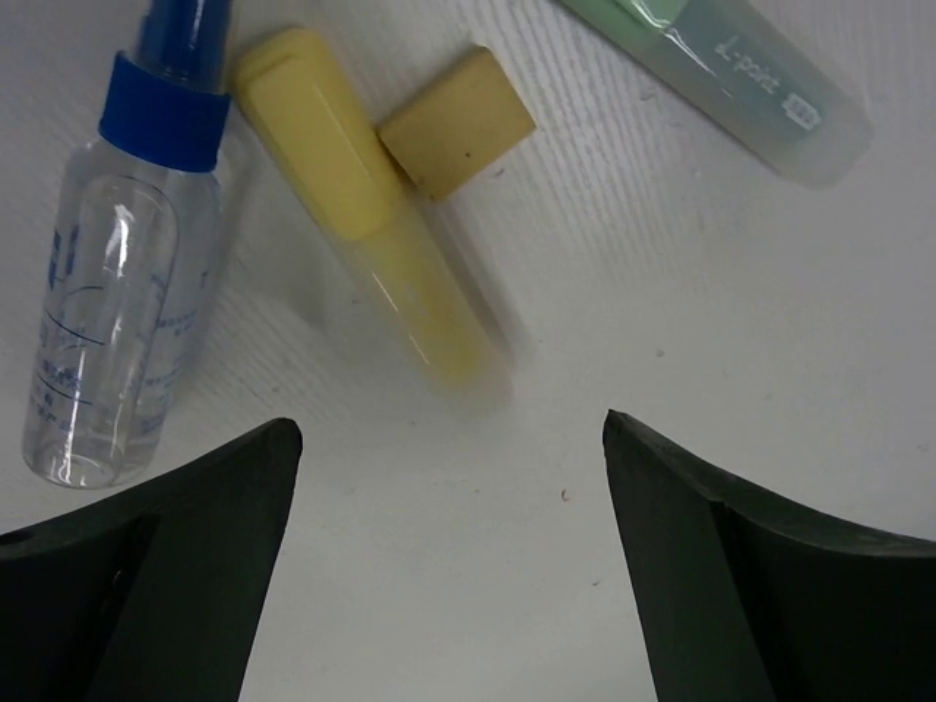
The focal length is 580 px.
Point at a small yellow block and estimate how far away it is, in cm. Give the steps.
Pixel: (470, 117)
Opposite edges: (403, 167), (511, 84)
Size in pixels = √((511 − 403)² + (167 − 84)²) = 136 px
True size ≈ 3.2 cm
Distance = focal length × true size / size in pixels = 580 × 3.2 / 136 = 13.6 cm
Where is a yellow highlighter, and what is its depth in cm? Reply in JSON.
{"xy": [297, 98], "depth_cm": 12.4}
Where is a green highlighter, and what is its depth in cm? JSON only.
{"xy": [712, 50], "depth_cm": 13.8}
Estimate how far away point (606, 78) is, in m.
0.15
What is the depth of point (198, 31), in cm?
11.1
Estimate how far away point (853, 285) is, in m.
0.20
